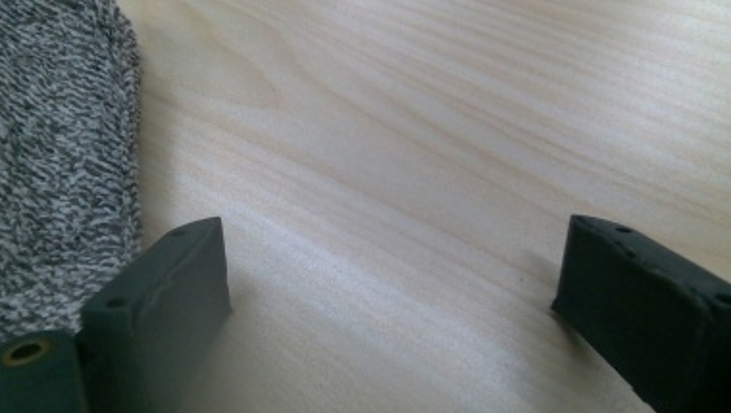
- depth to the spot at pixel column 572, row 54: 0.143 metres.
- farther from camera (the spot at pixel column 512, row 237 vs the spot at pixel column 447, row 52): The spot at pixel column 447, row 52.
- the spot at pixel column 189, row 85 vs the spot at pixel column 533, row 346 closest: The spot at pixel column 533, row 346.
